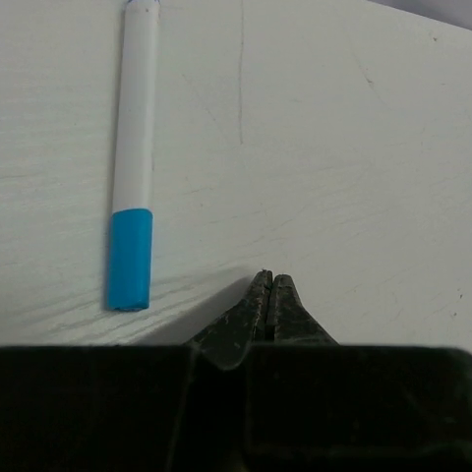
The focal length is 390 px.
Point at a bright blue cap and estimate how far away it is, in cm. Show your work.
Location: (131, 225)
Endpoints: (127, 310), (132, 209)
Size in the image = sqrt((132 - 127)^2 + (310 - 209)^2) = 101 px
Real size ≈ 3.2 cm
Distance from the camera = focal length * real size / size in the image = 390 * 3.2 / 101 = 12.4 cm
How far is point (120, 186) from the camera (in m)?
0.127
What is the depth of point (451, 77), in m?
0.330
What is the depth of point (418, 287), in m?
0.214
